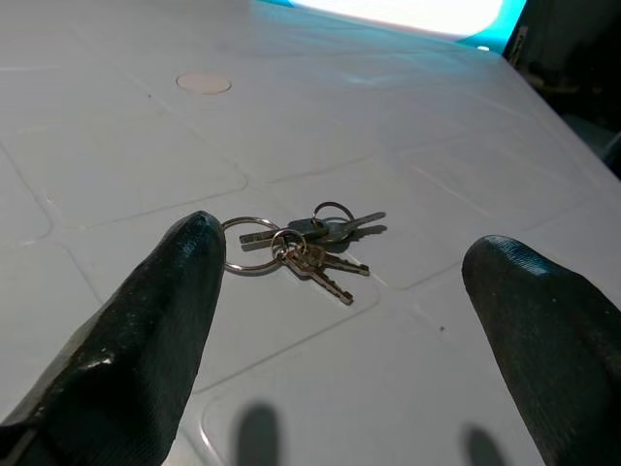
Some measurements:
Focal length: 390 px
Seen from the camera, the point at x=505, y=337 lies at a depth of 8.5 centimeters.
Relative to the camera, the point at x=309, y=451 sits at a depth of 12.4 centimeters.
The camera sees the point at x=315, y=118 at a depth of 32.2 centimeters.
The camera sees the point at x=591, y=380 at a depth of 6.2 centimeters.
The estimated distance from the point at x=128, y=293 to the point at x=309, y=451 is 8.9 centimeters.
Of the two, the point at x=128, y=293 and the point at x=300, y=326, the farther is the point at x=300, y=326.
